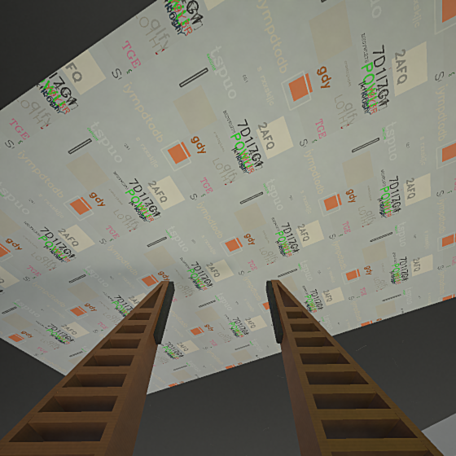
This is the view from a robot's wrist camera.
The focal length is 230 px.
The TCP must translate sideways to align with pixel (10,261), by 4 inches to the left.
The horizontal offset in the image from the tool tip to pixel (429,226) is 4 inches to the right.
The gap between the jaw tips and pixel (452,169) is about 5 inches.
